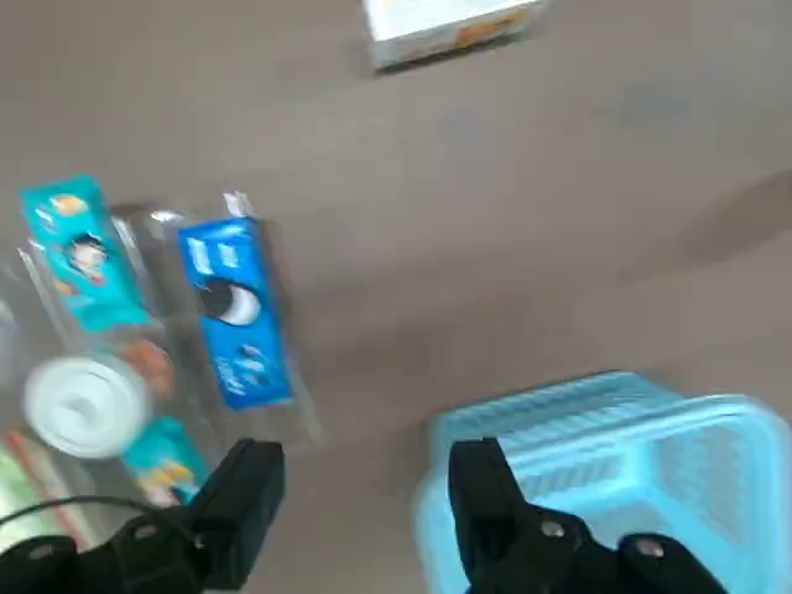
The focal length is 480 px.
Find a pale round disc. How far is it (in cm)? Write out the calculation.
Location: (84, 405)
Endpoints: (43, 363), (131, 443)
Apparent span = sqrt((131 - 43)^2 + (443 - 363)^2) = 119 px
Physical span: about 8.6 cm
Depth = focal length * physical span / apparent span = 480 * 8.6 / 119 = 34.7 cm
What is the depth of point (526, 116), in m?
0.508
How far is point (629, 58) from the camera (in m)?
0.505
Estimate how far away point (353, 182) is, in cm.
50.5
